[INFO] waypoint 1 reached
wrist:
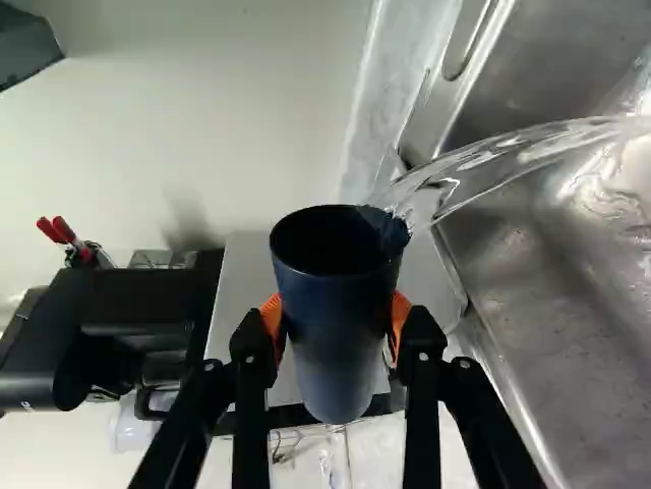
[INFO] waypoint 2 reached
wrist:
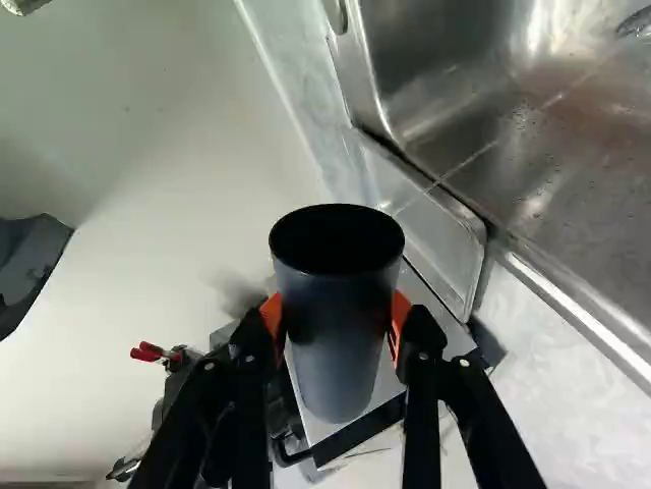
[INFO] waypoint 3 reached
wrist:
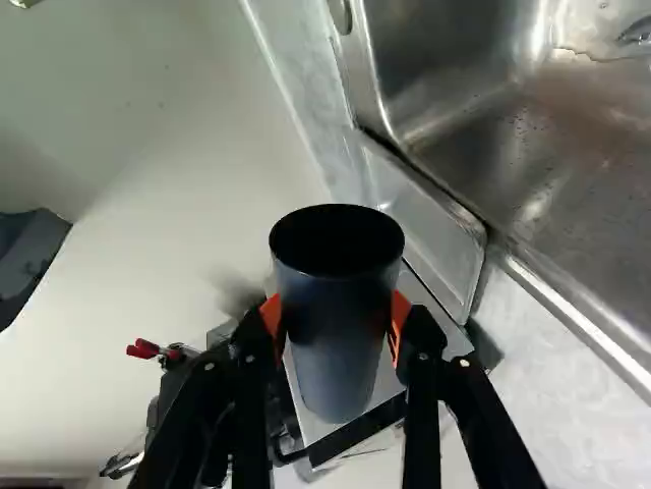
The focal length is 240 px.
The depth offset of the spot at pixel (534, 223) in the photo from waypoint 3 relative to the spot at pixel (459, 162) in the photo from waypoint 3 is -0.070 m.
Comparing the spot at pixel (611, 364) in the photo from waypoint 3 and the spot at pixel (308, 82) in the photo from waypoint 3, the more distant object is the spot at pixel (308, 82) in the photo from waypoint 3.
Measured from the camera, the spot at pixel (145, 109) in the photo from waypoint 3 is 0.353 m away.
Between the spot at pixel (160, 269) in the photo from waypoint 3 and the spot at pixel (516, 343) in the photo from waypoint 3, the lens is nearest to the spot at pixel (516, 343) in the photo from waypoint 3.
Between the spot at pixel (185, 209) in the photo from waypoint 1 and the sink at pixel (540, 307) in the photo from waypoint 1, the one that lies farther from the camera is the spot at pixel (185, 209) in the photo from waypoint 1.
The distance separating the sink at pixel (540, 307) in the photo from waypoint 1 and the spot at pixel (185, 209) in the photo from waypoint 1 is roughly 0.662 m.
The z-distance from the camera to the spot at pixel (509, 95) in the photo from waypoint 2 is 0.293 m.
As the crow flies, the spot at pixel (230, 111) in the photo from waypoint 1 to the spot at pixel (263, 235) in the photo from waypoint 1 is 0.241 m.
